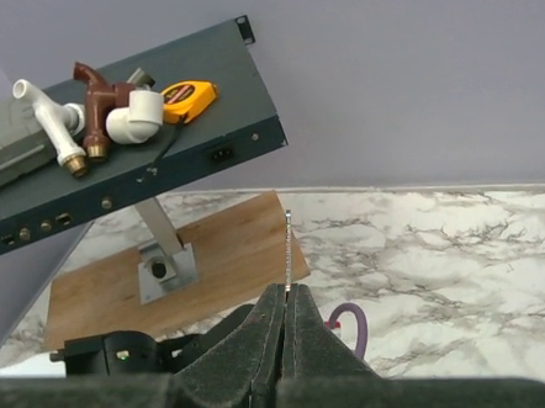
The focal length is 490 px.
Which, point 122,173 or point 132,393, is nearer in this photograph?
point 132,393

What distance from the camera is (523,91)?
2.169 feet

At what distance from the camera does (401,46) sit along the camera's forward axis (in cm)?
67.7

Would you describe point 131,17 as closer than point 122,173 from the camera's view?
No

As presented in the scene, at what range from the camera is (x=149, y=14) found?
767 mm

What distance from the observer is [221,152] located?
0.519m

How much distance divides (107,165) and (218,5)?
331 millimetres

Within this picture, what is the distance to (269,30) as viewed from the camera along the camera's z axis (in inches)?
28.54

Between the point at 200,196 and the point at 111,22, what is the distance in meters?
0.348

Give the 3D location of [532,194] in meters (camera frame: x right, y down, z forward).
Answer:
(0.406, -0.016, 0.728)

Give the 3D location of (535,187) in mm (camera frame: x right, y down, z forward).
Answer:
(415, -26, 734)

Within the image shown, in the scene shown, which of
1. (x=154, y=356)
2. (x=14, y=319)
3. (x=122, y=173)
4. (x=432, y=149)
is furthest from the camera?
(x=14, y=319)

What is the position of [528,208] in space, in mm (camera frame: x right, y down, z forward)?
(388, 7, 707)

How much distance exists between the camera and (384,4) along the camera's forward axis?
64.6 cm

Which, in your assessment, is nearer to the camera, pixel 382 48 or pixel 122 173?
pixel 122 173

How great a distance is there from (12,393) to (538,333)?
0.643 m

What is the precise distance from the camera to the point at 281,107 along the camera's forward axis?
31.85 inches

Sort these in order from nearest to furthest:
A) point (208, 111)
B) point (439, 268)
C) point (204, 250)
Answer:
point (208, 111)
point (439, 268)
point (204, 250)

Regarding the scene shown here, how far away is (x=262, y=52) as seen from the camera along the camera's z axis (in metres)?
0.752

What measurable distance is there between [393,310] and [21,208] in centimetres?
46.6

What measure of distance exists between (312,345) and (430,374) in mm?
538

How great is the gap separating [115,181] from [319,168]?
0.438m

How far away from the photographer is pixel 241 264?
31.03 inches
